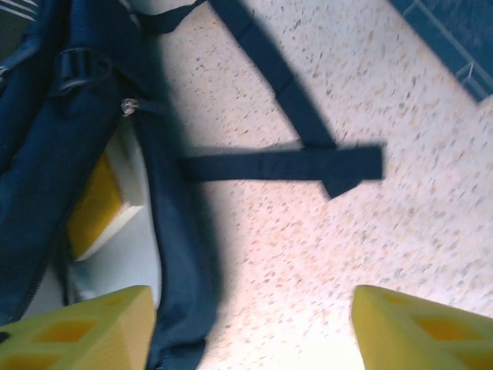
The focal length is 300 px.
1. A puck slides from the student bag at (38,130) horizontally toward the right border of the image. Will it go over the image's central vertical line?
Yes
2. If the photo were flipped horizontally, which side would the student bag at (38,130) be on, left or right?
Right
